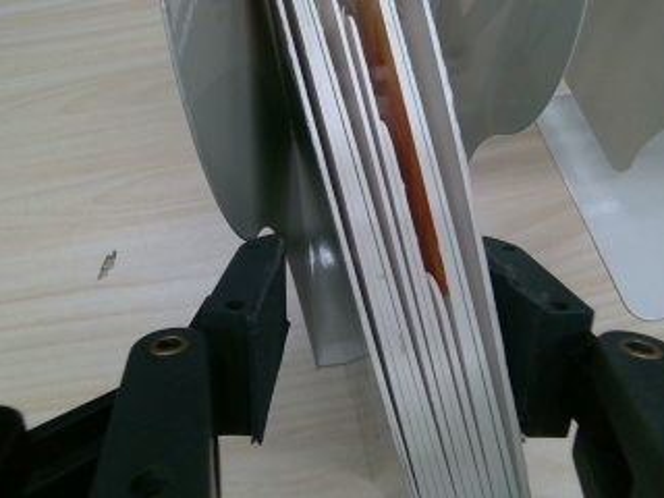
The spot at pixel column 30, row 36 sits 29 centimeters from the camera.
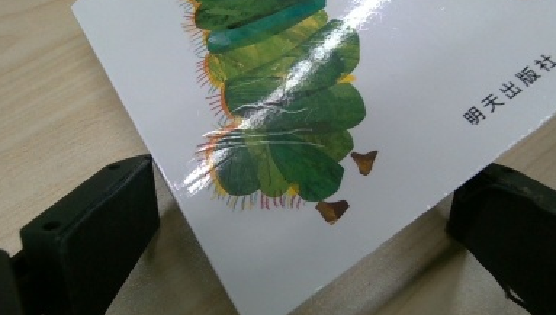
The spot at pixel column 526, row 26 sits 7 centimeters from the camera.
